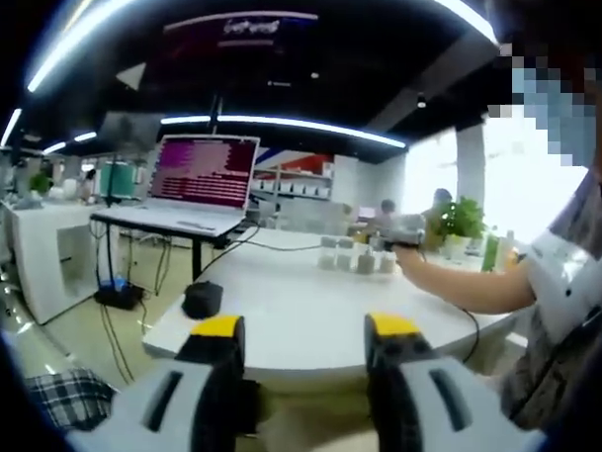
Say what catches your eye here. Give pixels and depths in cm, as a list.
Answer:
- dark mouse [202, 299]: 26.2 cm
- laptop [197, 184]: 54.3 cm

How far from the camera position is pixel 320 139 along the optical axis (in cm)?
525.3

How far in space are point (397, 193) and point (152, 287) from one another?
500.0 cm

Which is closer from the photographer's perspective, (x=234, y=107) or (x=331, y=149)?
(x=234, y=107)

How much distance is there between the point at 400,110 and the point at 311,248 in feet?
10.94

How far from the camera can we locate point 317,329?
0.887 ft

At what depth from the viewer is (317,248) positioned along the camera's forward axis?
878 mm

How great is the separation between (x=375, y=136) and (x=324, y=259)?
4095 millimetres

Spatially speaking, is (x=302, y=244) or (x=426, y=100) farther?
(x=426, y=100)

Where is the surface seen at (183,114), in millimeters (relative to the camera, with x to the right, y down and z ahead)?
(-2426, -2281, 3273)

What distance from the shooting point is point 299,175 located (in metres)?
5.32

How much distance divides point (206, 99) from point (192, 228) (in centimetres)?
405.6

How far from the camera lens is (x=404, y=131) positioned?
368.6cm

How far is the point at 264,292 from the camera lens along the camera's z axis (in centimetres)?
38.1

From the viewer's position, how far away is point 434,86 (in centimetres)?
193.0

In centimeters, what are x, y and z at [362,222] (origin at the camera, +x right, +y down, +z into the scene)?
(109.7, -7.1, 358.5)

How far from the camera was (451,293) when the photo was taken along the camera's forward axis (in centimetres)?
30.9
